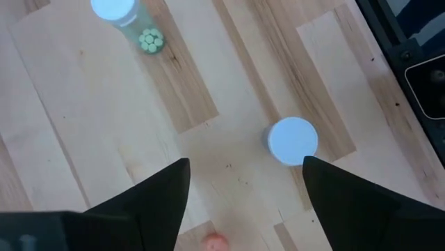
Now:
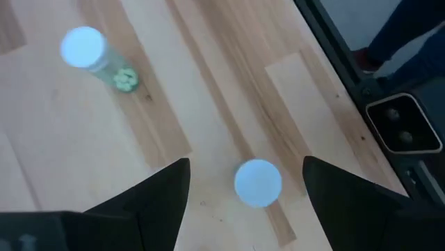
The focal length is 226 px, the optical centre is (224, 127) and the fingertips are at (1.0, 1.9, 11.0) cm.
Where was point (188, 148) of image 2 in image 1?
[215, 112]
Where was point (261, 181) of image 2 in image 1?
[295, 139]
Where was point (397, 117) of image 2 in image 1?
[441, 79]
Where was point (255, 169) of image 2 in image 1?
[290, 126]
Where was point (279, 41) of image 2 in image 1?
out of view
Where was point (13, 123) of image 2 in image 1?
[43, 82]
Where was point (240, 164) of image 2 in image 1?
[267, 128]
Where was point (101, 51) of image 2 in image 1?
[132, 4]
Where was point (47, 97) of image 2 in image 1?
[74, 58]
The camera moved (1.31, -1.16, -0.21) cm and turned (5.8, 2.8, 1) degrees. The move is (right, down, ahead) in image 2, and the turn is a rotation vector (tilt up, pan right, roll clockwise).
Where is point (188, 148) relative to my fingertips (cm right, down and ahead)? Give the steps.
Match in image 1: (215, 112)
Lens distortion: small
Corrected for the turn = (215, 112) rotated by (-5.8, -2.8, -1) degrees = (204, 135)
Disparity in x = 204 - 188 = 16 px
Pixels from centre = 204 - 224 = -20 px
Depth = (focal length * move right - pixels from centre * move ahead) / disparity = (226 * 1.31 - (-20) * (-0.21)) / 16 = (296.06 - 4.2) / 16 = 291.86 / 16 = 18.2 cm
Right of the camera = (x - centre x) * depth / focal length = (188 - 224) * 18.2 / 226 = -2.9 cm
Down from the camera = (y - centre y) * depth / focal length = (148 - 127) * 18.2 / 226 = 1.7 cm
Offset = (right, down, depth) - fingertips = (-2.9, 1.7, 18.2) - (1.0, 1.9, 11.0) = (-3.9, -0.2, 7.2) cm
Between the fingers? no
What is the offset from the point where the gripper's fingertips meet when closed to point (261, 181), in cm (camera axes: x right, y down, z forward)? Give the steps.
Match in image 1: (295, 139)
Lens distortion: small
Corrected for the turn = (295, 139) rotated by (-5.8, -2.8, -1) degrees = (284, 161)
Disparity in x = 284 - 261 = 23 px
Pixels from centre = 284 - 224 = 60 px
Depth = (focal length * move right - pixels from centre * move ahead) / disparity = (226 * 1.31 - 60 * (-0.21)) / 23 = (296.06 - (-12.6)) / 23 = 308.66 / 23 = 13.4 cm
Right of the camera = (x - centre x) * depth / focal length = (261 - 224) * 13.4 / 226 = 2.2 cm
Down from the camera = (y - centre y) * depth / focal length = (181 - 127) * 13.4 / 226 = 3.2 cm
Offset = (right, down, depth) - fingertips = (2.2, 3.2, 13.4) - (1.0, 1.9, 11.0) = (1.2, 1.3, 2.4) cm
Between the fingers? no
